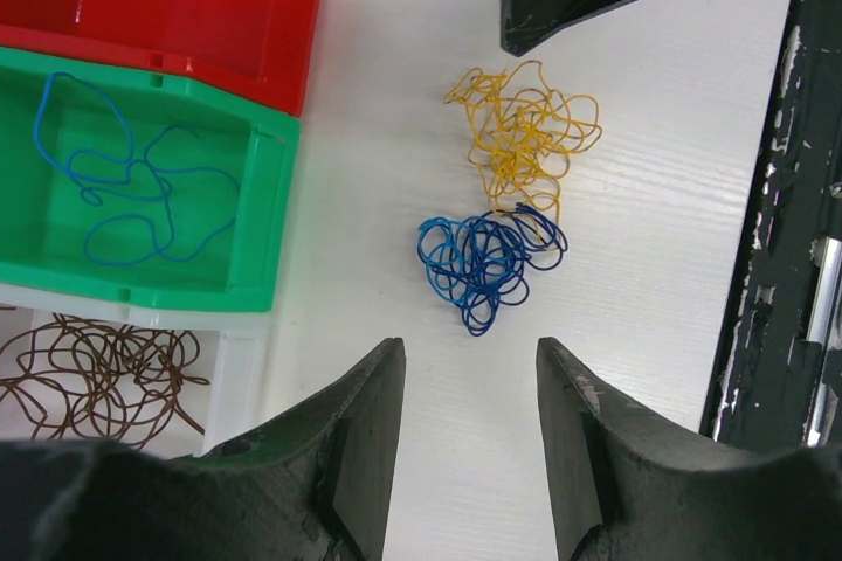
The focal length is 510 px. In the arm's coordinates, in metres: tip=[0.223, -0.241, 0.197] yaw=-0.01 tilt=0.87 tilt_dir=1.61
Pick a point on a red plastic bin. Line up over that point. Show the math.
Red plastic bin: pixel (235, 43)
Going straight down, the gripper lands at: (487, 306)
Offset right in the picture ~ -0.166 m
Offset up in the picture ~ 0.174 m
Picture right, in the arm's axes = (cos(yaw), sin(yaw)) = (cos(-0.01), sin(-0.01)) = (1.000, -0.010)
Picture up, in the arm's axes = (-sin(yaw), cos(yaw)) = (0.010, 1.000)
Move = offset right * picture right + offset up * picture up = -0.166 * (1.000, -0.010) + 0.174 * (0.010, 1.000) = (-0.164, 0.176) m
New position = tip + move = (0.223, -0.241) + (-0.164, 0.176) = (0.059, -0.065) m
Distance to move = sqrt((-0.164)**2 + 0.176**2) = 0.241 m
Lined up before moving (within 0.02 m)? 0.241 >= 0.02, so no
